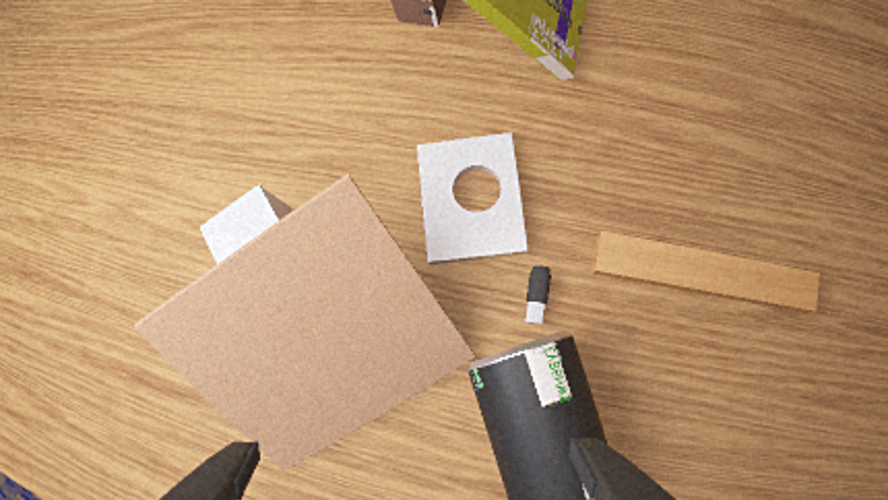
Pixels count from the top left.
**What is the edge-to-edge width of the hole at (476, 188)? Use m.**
0.037 m

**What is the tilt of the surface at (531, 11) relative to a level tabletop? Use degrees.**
53°

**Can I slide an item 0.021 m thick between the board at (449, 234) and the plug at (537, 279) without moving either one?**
no

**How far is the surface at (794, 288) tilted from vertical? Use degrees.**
90°

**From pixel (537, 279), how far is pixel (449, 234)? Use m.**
0.073 m

